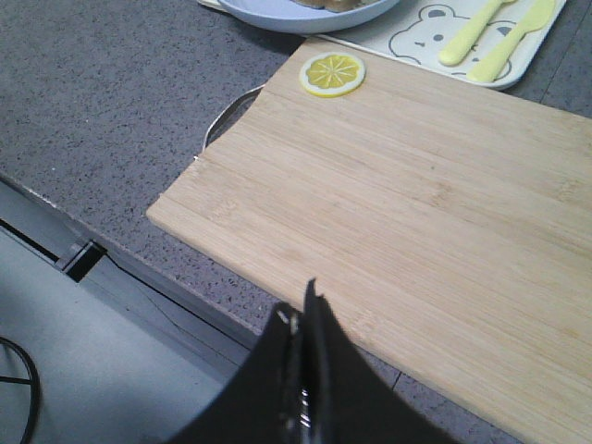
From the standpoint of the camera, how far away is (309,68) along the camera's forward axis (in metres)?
0.41

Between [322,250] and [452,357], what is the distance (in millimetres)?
104

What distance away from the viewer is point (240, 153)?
0.37m

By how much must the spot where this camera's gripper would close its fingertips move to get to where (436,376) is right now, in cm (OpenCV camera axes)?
(7.8, 6.2, 14.4)

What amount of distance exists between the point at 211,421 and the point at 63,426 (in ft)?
4.16

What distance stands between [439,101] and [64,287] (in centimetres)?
125.6

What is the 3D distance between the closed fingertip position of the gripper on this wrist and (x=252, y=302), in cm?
20.3

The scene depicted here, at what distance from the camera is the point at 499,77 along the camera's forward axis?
39.6cm

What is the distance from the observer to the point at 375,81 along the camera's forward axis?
400mm

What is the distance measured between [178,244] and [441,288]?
0.19 meters

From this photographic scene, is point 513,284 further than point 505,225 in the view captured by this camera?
No

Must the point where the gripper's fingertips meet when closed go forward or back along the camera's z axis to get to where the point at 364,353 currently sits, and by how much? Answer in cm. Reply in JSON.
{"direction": "forward", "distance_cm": 17.2}

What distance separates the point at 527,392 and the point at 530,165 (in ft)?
0.53

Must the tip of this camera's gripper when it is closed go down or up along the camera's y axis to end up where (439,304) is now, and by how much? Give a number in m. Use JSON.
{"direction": "down", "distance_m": 0.026}

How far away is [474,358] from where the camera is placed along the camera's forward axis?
10.35 inches

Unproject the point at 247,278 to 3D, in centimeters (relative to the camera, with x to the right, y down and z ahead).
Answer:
(-3.2, 4.7, 32.0)

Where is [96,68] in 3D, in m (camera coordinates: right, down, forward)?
(-0.207, -0.150, 0.483)

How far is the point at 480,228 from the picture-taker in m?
0.31

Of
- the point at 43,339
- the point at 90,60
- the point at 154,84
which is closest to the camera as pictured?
the point at 154,84

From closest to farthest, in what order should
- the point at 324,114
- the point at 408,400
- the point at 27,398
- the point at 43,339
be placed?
the point at 408,400 → the point at 324,114 → the point at 27,398 → the point at 43,339

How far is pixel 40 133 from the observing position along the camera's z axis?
0.44m

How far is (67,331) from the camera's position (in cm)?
124.1

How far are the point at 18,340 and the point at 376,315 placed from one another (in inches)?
50.46

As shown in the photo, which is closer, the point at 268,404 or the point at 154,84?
the point at 268,404

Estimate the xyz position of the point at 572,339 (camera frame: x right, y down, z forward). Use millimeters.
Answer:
(159, 73, 262)

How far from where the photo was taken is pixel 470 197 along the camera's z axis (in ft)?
1.06
